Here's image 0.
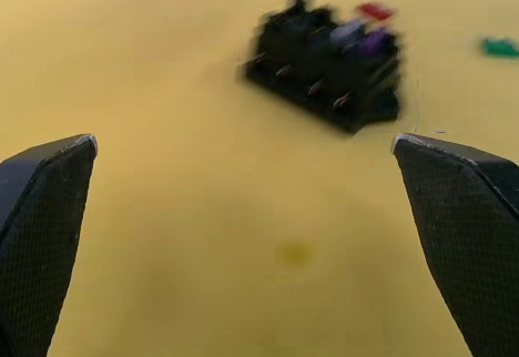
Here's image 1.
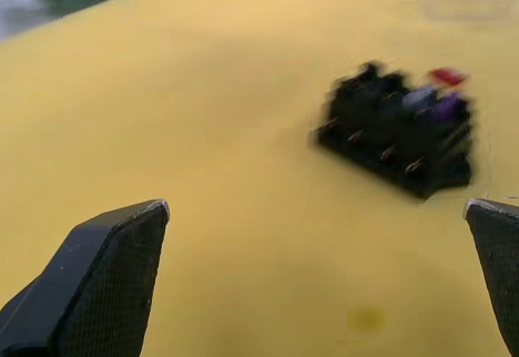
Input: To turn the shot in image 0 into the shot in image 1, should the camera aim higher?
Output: Yes.
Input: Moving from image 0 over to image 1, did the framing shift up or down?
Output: Up.
